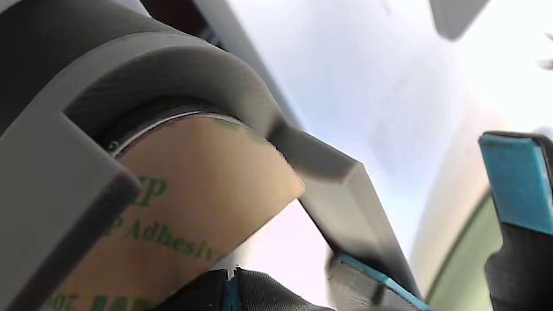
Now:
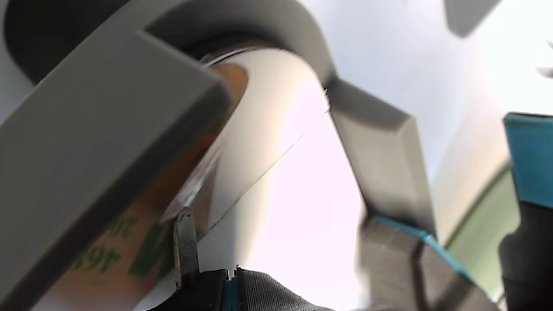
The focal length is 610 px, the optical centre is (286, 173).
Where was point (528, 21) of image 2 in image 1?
[523, 16]
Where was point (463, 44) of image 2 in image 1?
[454, 46]
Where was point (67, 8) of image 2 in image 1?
[7, 77]
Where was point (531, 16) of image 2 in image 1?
[526, 10]
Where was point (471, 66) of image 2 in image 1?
[465, 67]
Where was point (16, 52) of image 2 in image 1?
out of view
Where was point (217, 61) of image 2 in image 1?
[140, 135]
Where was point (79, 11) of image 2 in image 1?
[16, 83]
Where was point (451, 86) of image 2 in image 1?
[445, 89]
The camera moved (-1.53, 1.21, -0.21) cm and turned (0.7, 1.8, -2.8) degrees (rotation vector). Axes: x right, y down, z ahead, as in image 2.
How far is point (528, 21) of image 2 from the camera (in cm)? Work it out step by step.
Same point in image 1: (523, 16)
Lens distortion: too large to triangulate
Depth ≈ 42.4 cm
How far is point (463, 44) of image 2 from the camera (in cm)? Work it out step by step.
Same point in image 1: (454, 46)
Lens distortion: too large to triangulate
Depth ≈ 36.5 cm
